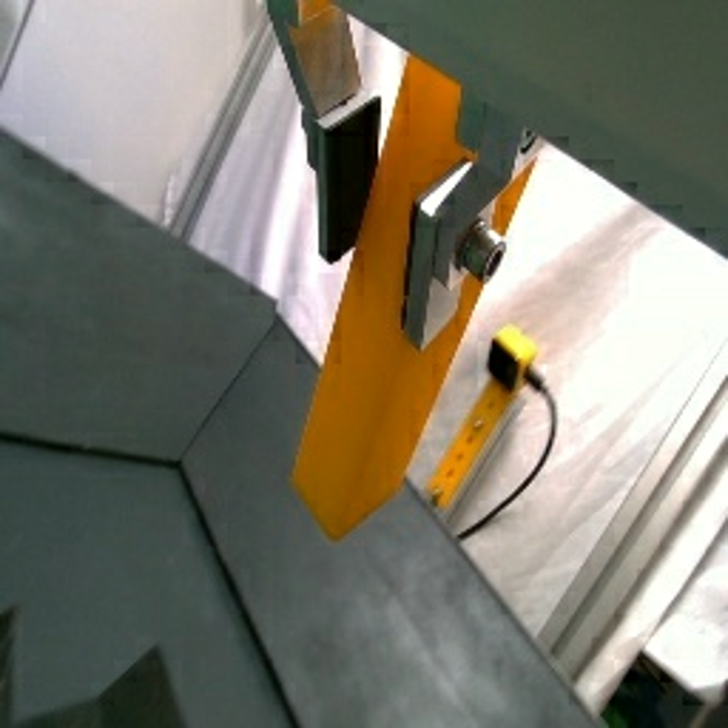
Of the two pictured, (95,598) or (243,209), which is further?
(243,209)

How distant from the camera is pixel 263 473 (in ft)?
1.686

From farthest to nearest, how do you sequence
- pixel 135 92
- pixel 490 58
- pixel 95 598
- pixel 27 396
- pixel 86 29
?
pixel 135 92 > pixel 86 29 > pixel 27 396 > pixel 95 598 > pixel 490 58

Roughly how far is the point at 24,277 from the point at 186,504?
0.754ft

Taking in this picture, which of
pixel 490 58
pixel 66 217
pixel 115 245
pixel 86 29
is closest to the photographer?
pixel 490 58

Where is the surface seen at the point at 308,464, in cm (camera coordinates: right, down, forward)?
(-2.0, 3.2, 19.3)

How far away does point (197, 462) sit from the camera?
1.718 ft

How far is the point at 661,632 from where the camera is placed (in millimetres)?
411

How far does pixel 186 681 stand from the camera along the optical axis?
34.3 cm

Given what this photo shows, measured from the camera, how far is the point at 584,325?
53.8 centimetres

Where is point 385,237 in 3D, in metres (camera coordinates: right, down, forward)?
(0.010, -0.032, 0.145)

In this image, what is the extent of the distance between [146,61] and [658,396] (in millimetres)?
1004

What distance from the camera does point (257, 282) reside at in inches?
35.14

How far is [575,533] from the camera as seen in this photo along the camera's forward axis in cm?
49.5

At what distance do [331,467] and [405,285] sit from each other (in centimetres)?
7.6

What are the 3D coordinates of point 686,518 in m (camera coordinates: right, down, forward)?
(0.316, 0.109, 0.420)

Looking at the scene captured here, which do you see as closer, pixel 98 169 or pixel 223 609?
pixel 223 609

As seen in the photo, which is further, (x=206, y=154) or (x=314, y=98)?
(x=206, y=154)

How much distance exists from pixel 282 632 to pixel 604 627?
31.4 cm

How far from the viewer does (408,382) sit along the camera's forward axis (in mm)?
162

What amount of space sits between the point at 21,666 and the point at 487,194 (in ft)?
1.126

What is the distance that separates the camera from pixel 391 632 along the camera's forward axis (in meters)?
0.415
